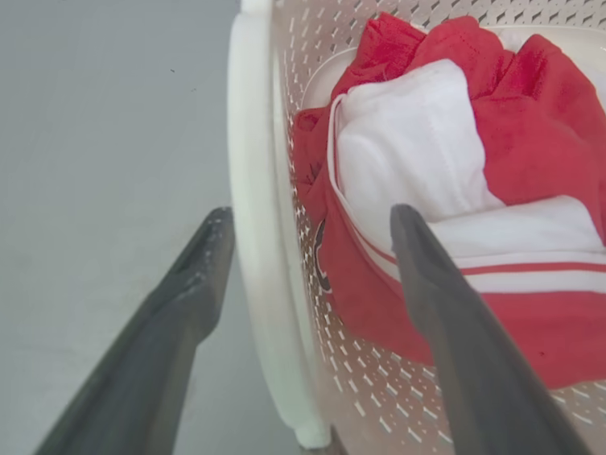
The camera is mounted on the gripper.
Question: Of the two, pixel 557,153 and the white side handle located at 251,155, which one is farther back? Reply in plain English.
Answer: Of the pair pixel 557,153 and the white side handle located at 251,155, the one farther out is pixel 557,153.

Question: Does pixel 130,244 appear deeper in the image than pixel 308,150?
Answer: yes

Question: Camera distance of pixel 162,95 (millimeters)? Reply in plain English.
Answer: The depth of pixel 162,95 is 262 millimeters.

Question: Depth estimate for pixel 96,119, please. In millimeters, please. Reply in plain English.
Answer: The depth of pixel 96,119 is 264 millimeters.

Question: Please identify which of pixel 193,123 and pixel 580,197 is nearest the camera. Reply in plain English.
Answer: When pixel 193,123 and pixel 580,197 are compared by distance to the camera, the closer is pixel 580,197.

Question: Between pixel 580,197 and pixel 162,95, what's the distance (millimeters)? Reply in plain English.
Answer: Pixel 580,197 and pixel 162,95 sit about 246 millimeters from each other.

